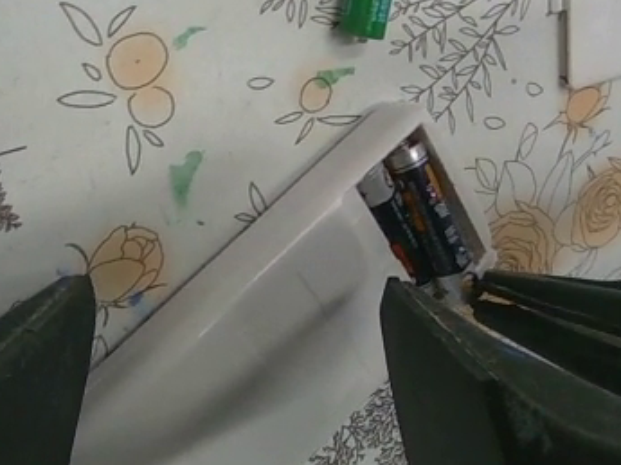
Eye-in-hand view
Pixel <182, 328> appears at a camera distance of 14.8 cm.
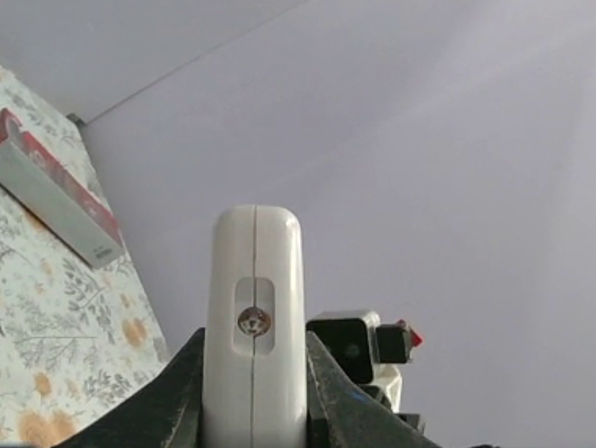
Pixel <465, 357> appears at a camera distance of 79.0 cm.
